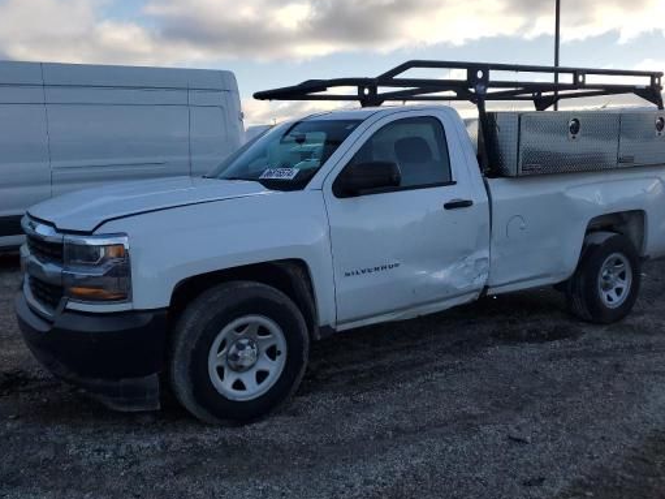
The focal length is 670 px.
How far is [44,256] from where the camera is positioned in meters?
3.97

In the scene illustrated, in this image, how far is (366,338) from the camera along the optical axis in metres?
5.68

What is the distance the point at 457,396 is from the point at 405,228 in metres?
1.15

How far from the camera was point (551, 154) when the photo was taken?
5251mm

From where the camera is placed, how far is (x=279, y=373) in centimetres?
405

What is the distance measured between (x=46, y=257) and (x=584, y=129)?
4160 millimetres

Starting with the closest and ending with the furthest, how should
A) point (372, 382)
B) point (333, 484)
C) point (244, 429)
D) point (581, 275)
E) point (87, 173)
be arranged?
point (333, 484), point (244, 429), point (372, 382), point (581, 275), point (87, 173)

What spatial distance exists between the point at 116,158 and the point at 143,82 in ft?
3.74

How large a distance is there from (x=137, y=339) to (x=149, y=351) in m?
0.10

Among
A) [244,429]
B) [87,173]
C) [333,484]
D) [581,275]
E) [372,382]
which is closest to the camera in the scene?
[333,484]

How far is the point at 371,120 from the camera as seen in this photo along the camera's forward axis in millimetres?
4578

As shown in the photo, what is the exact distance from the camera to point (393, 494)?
125 inches

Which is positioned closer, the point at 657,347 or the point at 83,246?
the point at 83,246

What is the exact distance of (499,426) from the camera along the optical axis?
12.7ft

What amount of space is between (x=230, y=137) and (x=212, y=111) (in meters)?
0.47

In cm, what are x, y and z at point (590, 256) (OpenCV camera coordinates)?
(223, 6, 573)

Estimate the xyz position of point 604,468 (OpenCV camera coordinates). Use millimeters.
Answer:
(1375, 1104, 3360)

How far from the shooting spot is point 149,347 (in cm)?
364

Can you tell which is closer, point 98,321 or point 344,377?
point 98,321

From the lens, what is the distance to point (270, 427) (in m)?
3.94

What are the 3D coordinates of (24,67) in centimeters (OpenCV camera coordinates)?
(-398, -235, 870)

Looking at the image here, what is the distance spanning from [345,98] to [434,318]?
217 cm
